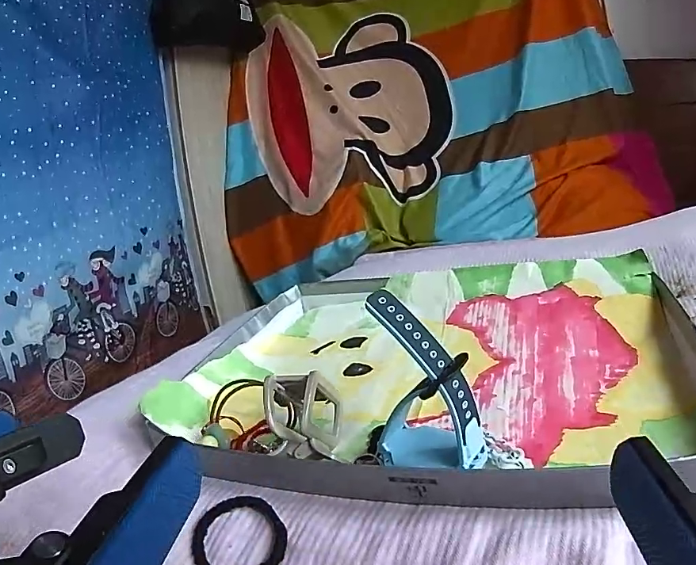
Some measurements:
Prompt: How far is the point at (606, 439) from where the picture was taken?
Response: About 0.24m

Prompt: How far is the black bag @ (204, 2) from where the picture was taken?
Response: About 1.15m

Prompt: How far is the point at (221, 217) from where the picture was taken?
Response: About 1.51m

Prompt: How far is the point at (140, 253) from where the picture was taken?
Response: About 1.12m

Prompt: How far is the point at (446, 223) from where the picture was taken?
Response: About 1.28m

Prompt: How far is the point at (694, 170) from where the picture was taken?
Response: About 1.26m

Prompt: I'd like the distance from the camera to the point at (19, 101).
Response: About 0.80m

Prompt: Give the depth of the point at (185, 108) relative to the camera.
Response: About 1.35m

